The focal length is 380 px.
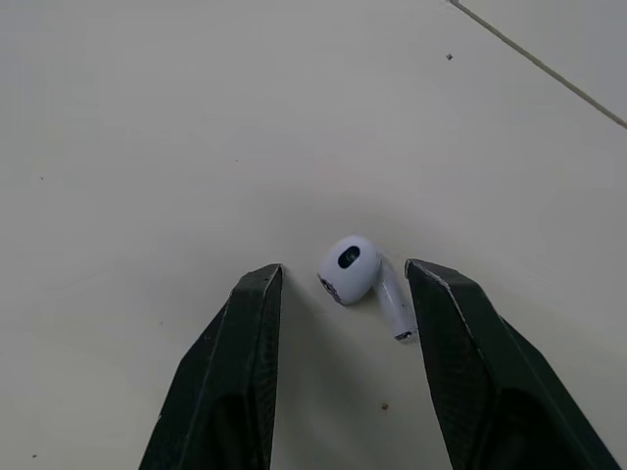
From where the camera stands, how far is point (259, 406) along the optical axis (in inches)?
2.57

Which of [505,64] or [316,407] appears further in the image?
[505,64]

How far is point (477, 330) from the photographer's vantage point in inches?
2.55

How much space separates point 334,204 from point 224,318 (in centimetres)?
4.8

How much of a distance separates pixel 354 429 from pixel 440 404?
0.94 inches

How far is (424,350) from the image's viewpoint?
85 millimetres

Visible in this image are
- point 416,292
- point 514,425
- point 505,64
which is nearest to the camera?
point 514,425

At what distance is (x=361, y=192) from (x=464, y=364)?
0.056 m

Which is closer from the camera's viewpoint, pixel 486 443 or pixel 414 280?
pixel 486 443

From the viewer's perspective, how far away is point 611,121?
130mm

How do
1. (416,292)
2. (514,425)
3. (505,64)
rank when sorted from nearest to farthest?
(514,425) < (416,292) < (505,64)

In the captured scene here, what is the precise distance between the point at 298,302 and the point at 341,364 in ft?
0.063

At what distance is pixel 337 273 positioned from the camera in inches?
3.74

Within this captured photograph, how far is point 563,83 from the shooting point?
133mm

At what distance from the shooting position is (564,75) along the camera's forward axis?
0.438ft

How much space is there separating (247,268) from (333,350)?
1.22 inches

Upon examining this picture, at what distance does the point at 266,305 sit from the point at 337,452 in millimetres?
41

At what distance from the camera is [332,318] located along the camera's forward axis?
0.100 m

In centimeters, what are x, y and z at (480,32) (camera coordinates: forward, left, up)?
(13.8, -6.0, 7.4)

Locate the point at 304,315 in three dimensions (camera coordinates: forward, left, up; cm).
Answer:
(10.0, 0.3, -2.1)

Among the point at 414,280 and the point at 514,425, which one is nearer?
the point at 514,425

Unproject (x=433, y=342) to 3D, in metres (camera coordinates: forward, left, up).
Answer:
(0.082, -0.025, -0.023)

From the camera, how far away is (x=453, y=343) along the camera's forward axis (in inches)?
2.78
